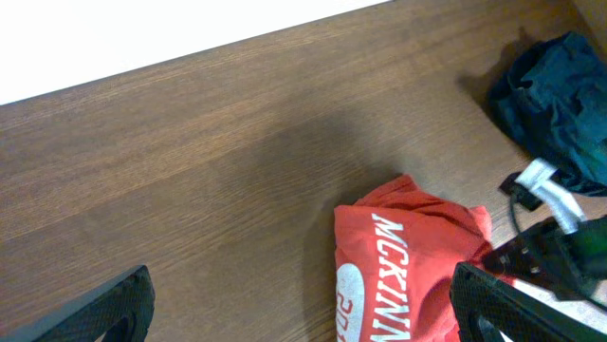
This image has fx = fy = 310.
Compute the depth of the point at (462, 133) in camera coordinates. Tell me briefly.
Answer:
Roughly 20.0 in from the viewpoint.
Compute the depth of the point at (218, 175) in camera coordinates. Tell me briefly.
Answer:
Roughly 15.4 in from the viewpoint.
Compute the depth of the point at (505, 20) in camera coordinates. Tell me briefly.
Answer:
Roughly 23.6 in from the viewpoint.
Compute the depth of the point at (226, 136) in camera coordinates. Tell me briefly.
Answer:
Roughly 15.9 in from the viewpoint.
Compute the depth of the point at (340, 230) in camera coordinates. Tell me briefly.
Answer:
Roughly 15.1 in from the viewpoint.
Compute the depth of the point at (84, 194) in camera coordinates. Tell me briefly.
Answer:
Roughly 13.7 in from the viewpoint.
